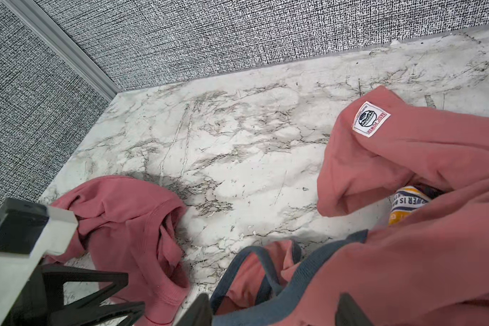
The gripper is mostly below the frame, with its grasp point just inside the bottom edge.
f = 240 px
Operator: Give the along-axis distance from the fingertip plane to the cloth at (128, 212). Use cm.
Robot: ~24.8 centimeters
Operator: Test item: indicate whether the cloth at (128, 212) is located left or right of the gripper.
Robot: left
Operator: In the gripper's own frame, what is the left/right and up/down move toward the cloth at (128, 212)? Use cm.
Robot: left 22.5 centimeters and down 13.5 centimeters
